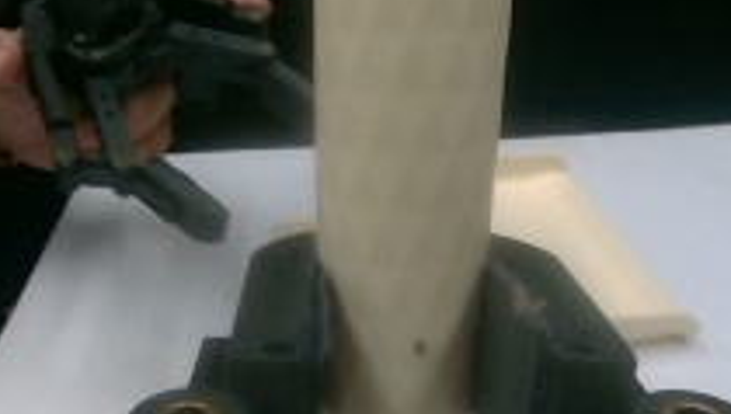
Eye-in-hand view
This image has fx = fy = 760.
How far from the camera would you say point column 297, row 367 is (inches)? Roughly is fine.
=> Approx. 3 in.
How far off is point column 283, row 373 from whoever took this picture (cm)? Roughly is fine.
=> Approx. 8 cm.
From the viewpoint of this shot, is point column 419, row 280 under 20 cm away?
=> Yes.
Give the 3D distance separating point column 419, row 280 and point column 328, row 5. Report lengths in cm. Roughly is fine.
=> Approx. 3 cm.
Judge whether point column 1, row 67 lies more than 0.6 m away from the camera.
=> No.
